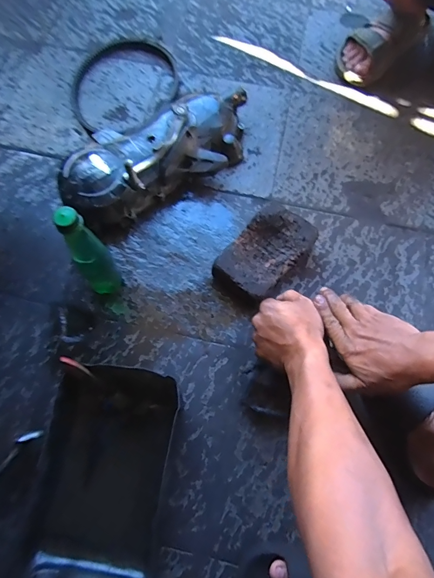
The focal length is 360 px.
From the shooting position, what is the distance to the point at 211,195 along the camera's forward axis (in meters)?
0.713

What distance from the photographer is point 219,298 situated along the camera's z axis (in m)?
0.639

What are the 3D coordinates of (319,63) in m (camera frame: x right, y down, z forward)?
(0.236, -0.518, 0.838)

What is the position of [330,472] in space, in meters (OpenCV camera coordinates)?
(0.092, 0.150, 0.298)

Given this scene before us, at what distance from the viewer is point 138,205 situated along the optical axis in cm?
67.6

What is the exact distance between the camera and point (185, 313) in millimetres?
629

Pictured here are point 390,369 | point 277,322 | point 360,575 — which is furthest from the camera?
point 277,322

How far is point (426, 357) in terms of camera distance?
0.402m

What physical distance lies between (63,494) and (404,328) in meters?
0.516

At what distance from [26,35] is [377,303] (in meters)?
0.968

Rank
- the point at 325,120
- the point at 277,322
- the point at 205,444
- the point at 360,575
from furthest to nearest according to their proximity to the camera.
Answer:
the point at 325,120, the point at 205,444, the point at 277,322, the point at 360,575

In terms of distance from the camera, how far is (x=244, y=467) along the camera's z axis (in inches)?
21.61

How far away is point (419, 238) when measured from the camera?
27.04 inches

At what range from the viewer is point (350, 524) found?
0.862 feet

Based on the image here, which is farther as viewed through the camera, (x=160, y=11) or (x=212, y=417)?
(x=160, y=11)

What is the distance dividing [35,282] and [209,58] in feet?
2.076

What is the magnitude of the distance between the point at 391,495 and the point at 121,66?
923mm

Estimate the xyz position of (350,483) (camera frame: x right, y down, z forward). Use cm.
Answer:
(10.6, 15.5, 29.0)

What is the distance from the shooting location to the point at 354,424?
35.4 centimetres

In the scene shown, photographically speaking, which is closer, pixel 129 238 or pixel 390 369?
pixel 390 369

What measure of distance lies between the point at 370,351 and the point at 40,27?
1.000m

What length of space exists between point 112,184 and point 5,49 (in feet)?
1.673

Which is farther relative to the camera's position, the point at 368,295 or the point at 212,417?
the point at 368,295
